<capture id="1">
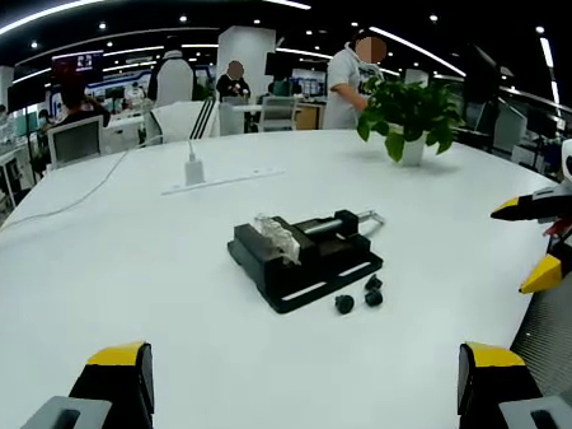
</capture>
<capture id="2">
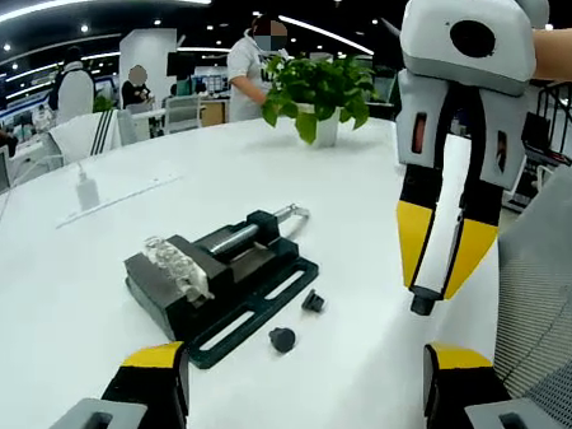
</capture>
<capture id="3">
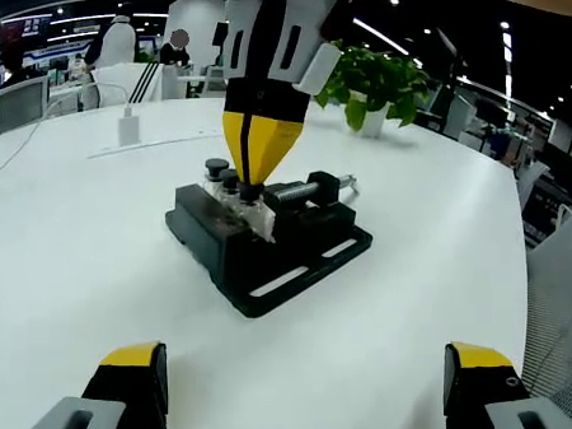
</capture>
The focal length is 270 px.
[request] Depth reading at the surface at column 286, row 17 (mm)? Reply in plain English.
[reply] About 119 millimetres.
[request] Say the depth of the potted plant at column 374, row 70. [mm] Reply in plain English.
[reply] The depth is 649 millimetres.
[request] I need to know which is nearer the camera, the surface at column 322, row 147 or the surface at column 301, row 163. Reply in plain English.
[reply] That would be the surface at column 301, row 163.
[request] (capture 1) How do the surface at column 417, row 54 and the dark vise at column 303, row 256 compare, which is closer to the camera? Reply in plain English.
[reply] The dark vise at column 303, row 256 is the nearer one.
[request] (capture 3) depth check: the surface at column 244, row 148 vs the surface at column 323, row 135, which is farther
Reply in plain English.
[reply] It's the surface at column 323, row 135.
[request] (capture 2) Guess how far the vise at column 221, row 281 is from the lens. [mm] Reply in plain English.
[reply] Roughly 194 millimetres from the viewpoint.
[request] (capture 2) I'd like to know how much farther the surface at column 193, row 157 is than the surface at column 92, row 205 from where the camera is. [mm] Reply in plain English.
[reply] Estimated 296 millimetres.
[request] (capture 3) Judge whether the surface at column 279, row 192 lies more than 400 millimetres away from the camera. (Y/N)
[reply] N
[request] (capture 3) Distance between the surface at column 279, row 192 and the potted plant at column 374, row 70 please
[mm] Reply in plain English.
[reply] The distance is about 623 millimetres.
